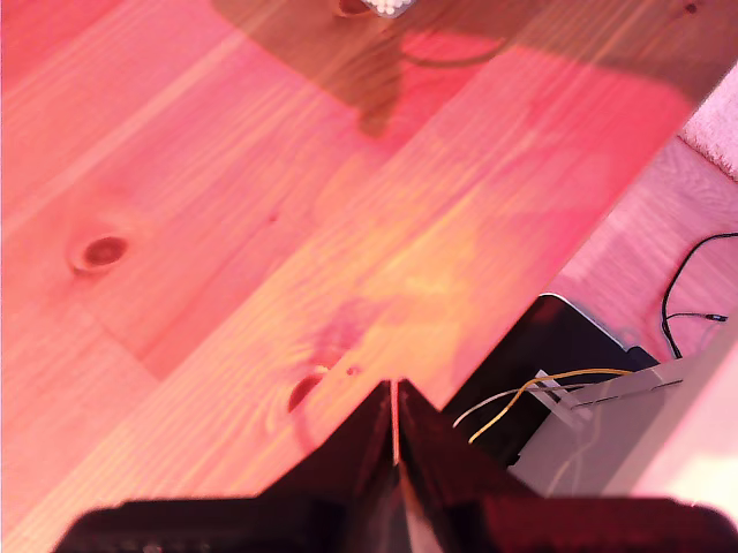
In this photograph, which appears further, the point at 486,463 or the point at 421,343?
the point at 421,343

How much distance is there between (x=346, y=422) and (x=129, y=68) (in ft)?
0.66

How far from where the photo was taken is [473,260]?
220 mm

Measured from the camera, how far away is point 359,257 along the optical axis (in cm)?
21.7

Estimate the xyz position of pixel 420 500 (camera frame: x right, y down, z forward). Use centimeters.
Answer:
(0.8, 4.0, 9.6)

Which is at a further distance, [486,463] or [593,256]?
[593,256]

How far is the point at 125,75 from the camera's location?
8.99 inches

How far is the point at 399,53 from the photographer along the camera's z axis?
0.24 m

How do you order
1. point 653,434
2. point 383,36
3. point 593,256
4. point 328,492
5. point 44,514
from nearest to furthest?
point 328,492, point 44,514, point 653,434, point 383,36, point 593,256

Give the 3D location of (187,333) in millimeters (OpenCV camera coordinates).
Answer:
(-74, 20, 205)

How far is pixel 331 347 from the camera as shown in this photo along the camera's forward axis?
0.681 feet

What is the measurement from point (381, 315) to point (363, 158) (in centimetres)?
7.0

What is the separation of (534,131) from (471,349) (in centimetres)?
10.4

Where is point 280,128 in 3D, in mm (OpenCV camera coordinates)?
(-42, -67, 228)

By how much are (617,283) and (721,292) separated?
221 millimetres

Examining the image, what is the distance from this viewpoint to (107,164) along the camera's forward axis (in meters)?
0.22

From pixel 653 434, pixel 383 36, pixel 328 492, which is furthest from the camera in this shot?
pixel 383 36

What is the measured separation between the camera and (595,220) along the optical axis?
8.98 inches

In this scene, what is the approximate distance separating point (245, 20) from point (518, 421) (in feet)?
2.27

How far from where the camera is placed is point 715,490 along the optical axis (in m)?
0.20

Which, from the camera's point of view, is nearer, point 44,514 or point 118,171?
point 44,514

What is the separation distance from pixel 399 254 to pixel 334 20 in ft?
0.38

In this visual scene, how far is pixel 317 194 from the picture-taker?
0.22 metres
